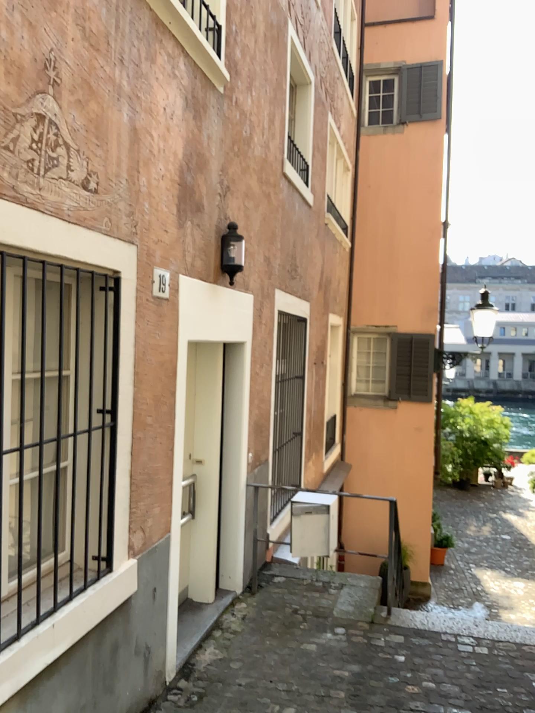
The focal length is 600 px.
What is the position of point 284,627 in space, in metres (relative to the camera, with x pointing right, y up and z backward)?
(0.11, -1.95, -4.29)

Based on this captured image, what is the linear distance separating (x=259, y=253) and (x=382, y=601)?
2948mm

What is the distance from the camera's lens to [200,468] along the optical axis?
15.1 feet

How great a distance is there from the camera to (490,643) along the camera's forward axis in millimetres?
4141

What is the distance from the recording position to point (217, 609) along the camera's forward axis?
4.50 metres

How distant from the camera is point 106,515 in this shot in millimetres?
2865

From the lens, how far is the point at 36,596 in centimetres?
242

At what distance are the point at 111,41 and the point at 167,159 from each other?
695 millimetres

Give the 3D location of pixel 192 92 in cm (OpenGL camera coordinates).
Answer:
(-46, 157, -358)

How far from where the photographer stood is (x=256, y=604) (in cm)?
463

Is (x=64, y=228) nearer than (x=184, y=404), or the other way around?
(x=64, y=228)

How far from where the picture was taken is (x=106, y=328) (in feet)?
9.34

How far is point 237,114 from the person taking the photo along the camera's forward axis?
14.2ft

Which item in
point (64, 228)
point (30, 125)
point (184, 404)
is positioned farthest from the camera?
point (184, 404)

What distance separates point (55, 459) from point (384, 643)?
2.65m

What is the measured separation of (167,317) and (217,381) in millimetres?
1424

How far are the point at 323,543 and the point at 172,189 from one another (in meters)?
2.76

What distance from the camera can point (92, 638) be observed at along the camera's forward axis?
269 centimetres

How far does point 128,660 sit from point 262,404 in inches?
91.8

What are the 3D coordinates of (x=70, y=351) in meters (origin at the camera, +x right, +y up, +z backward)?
(-0.94, 0.02, -2.83)

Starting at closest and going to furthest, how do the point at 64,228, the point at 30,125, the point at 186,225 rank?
the point at 30,125 < the point at 64,228 < the point at 186,225

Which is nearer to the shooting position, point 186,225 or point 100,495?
point 100,495
